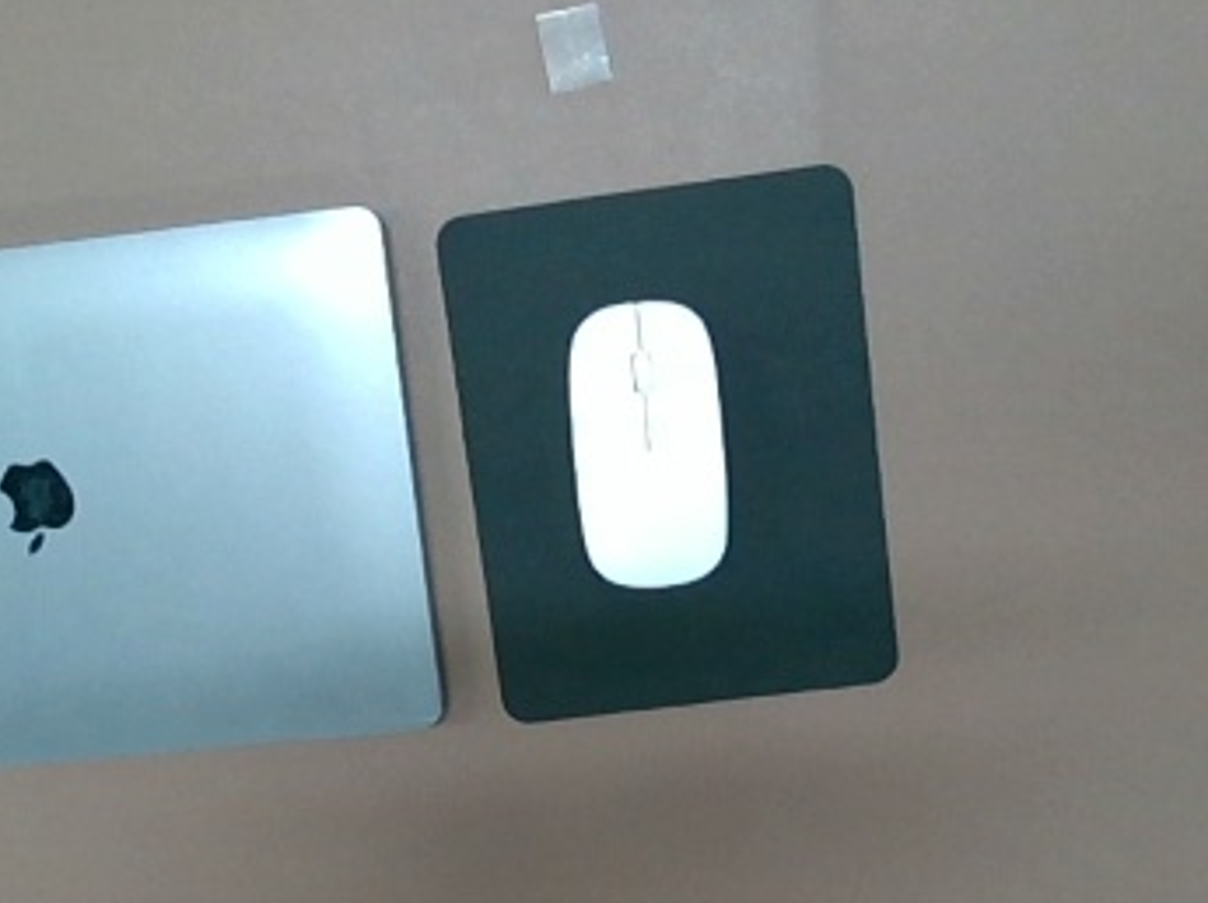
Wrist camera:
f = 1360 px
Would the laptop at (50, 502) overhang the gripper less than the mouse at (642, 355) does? no
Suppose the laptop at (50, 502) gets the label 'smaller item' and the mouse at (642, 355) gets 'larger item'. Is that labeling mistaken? yes
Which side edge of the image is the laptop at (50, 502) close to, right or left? left
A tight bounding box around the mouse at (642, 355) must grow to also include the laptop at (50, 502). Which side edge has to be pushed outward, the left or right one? left
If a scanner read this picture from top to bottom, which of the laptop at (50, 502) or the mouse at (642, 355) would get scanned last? the laptop
